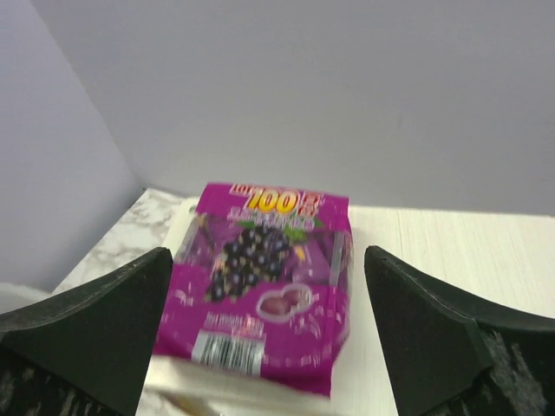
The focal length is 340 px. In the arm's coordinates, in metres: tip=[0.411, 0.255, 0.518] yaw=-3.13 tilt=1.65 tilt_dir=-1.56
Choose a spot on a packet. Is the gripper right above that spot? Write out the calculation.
Packet: at (257, 302)
Spot straight below the gripper: (283, 345)
Offset right in the picture ≈ -0.019 m
Offset up in the picture ≈ 0.032 m
Picture right, in the arm's axes = (cos(yaw), sin(yaw)) = (cos(-3.13), sin(-3.13)) = (-1.000, -0.012)
Picture up, in the arm's axes = (-sin(yaw), cos(yaw)) = (0.012, -1.000)
Move = offset right · picture right + offset up · picture up = -0.019 · (-1.000, -0.012) + 0.032 · (0.012, -1.000) = (0.019, -0.032) m
New position = tip + move = (0.411, 0.255) + (0.019, -0.032) = (0.430, 0.223) m
Length of the move = √(0.019² + (-0.032)²) = 0.037 m
Lined up (within 0.02 m)? 0.037 ≥ 0.02, so no
